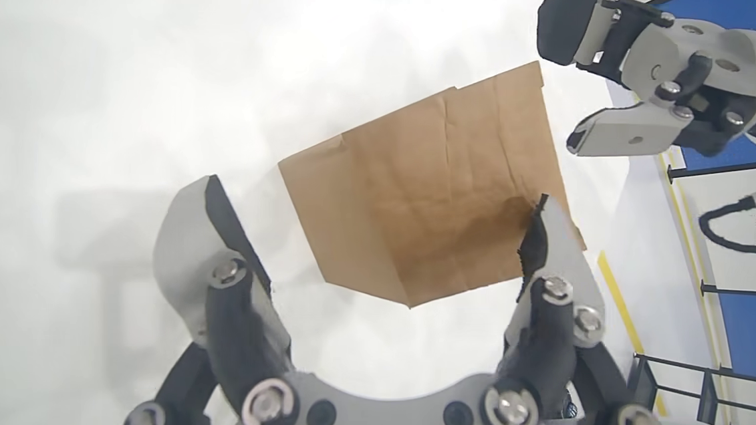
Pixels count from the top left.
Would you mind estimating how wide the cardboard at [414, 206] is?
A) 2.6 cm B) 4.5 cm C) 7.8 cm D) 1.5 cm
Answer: C
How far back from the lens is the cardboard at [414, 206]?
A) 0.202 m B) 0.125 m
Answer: B
